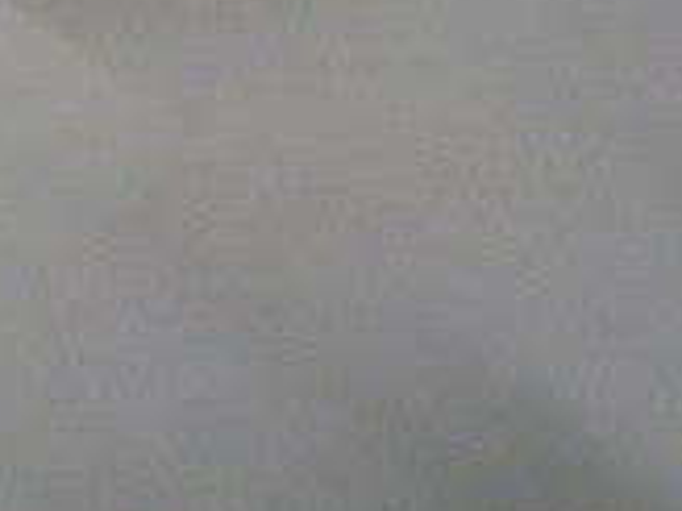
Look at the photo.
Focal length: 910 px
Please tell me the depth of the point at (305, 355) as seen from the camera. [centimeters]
19.3 cm.
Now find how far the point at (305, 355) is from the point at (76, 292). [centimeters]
5.3 cm.
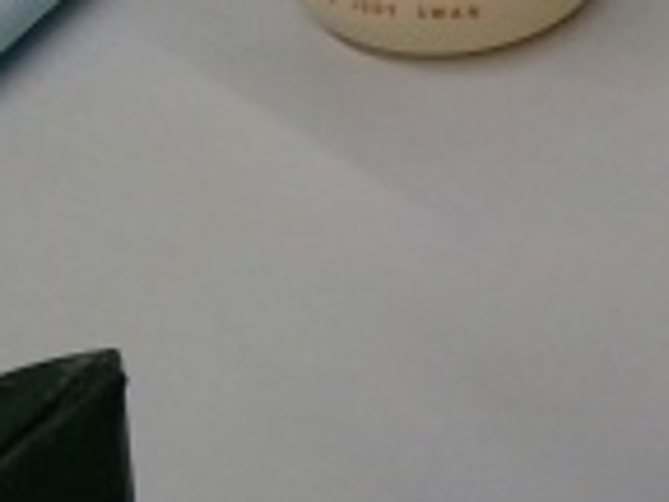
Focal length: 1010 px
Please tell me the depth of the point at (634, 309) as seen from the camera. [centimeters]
22.3 cm.
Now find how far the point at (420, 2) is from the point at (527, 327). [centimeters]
10.4 cm.
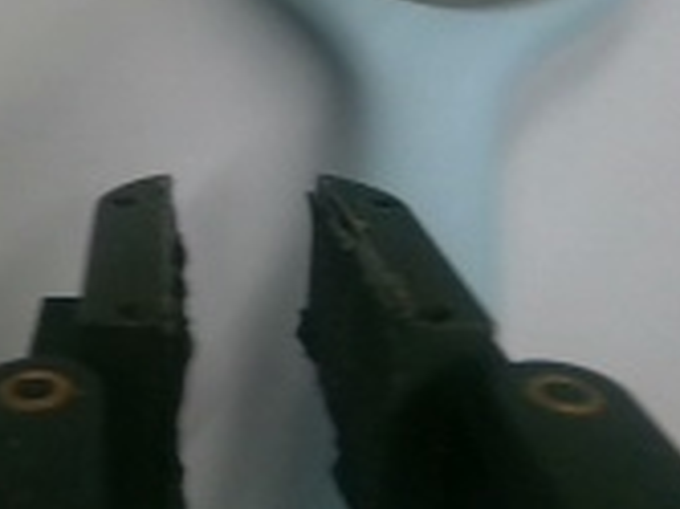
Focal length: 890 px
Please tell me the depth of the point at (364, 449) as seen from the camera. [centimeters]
8.2 cm.
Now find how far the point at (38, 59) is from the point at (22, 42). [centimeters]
0.4 cm.
